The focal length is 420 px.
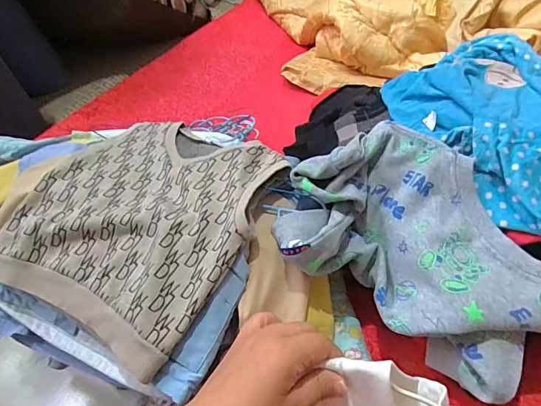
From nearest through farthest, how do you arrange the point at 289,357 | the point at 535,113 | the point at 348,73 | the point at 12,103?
the point at 289,357 → the point at 535,113 → the point at 348,73 → the point at 12,103

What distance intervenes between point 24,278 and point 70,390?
694mm

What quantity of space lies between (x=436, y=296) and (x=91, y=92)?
113.2 cm

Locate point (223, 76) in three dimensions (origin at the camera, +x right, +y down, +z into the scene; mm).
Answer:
(-122, -330, 1080)

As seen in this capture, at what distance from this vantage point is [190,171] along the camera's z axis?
535mm

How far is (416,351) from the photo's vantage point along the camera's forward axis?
50.4 cm

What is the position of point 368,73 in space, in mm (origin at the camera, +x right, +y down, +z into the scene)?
(239, -314, 992)

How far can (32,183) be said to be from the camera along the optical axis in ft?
1.859

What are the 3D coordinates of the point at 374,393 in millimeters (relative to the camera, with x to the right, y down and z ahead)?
(79, 144, 322)

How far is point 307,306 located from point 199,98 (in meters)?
0.684

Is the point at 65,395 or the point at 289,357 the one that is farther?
the point at 65,395

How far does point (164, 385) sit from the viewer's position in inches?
16.95

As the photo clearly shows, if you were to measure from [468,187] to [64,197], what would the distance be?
1.631 feet

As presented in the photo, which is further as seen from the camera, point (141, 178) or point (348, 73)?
point (348, 73)

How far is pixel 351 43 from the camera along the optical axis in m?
0.946

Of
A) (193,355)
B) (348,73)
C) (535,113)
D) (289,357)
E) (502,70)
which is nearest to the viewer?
(289,357)

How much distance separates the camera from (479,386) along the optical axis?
1.373ft

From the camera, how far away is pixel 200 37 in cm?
130.4

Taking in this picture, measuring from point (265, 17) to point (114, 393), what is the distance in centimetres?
120.7

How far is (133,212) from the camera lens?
50.4 cm

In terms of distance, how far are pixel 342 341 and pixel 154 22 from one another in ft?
3.680

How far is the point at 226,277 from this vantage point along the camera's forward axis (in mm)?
452

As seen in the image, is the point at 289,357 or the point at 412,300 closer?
the point at 289,357
